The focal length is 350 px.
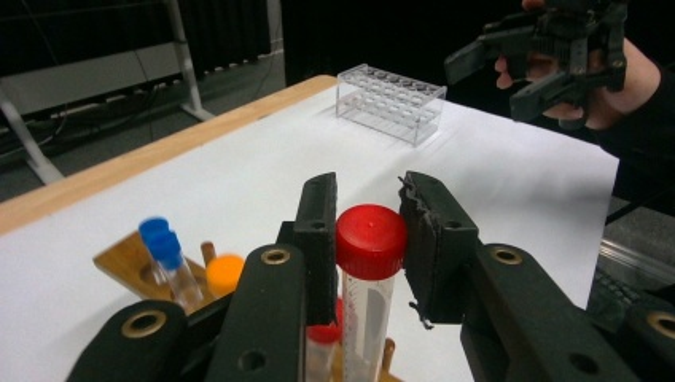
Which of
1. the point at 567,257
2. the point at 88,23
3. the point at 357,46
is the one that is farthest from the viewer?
the point at 88,23

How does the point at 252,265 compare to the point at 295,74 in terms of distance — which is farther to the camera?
the point at 295,74

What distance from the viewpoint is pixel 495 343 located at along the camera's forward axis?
2.71 inches

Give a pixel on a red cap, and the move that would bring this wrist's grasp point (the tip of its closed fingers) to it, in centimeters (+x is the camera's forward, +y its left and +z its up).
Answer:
(370, 239), offset (-2.7, 0.1, -0.5)

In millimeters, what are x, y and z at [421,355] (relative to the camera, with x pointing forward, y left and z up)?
(273, -66, -130)

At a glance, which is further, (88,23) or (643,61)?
(88,23)

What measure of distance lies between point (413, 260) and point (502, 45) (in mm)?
308

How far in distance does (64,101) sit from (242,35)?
1313mm

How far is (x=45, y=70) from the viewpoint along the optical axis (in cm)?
137.1

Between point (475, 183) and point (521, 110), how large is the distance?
0.218 m

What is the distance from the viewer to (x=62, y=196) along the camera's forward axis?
44.2 cm

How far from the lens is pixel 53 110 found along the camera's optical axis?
178.2cm

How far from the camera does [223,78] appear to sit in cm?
236.4

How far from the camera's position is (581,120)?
332 millimetres

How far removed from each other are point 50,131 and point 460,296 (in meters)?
2.192

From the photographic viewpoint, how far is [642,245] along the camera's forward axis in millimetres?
1241

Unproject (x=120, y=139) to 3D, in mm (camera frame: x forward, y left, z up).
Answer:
(1685, 1066, 258)

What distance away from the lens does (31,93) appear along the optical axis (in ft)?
4.498
